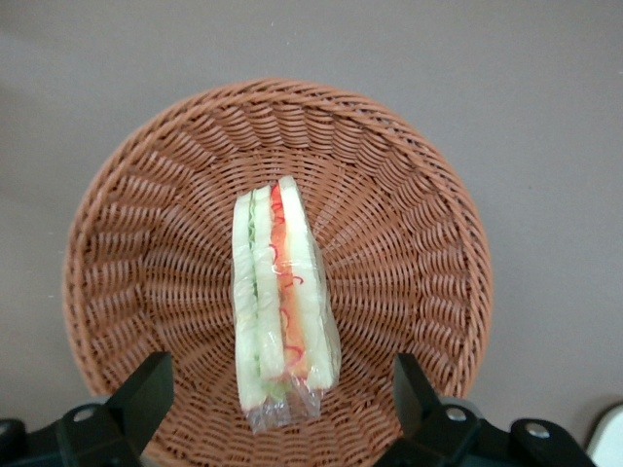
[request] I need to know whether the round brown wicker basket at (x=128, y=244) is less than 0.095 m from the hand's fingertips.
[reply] Nope
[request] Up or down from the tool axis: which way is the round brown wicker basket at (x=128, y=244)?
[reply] Up
